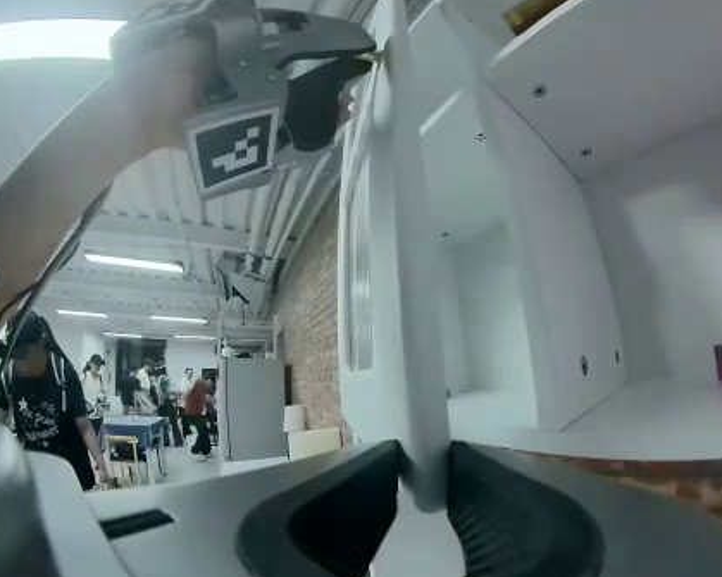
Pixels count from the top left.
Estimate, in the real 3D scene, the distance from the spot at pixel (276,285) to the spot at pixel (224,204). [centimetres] The vector from the spot at pixel (276,285) to the spot at pixel (224,204) has a length of 144.6 cm.
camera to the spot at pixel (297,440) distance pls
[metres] The distance from the camera to the spot at pixel (297,440) is 1.116 m.
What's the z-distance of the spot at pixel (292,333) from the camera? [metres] Seen from the camera, the spot at pixel (292,333) lies at a depth of 2.417 m.
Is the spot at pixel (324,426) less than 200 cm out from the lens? yes
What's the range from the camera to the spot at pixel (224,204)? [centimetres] The distance between the lens and the spot at pixel (224,204) is 249.0 cm.
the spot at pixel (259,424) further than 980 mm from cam yes
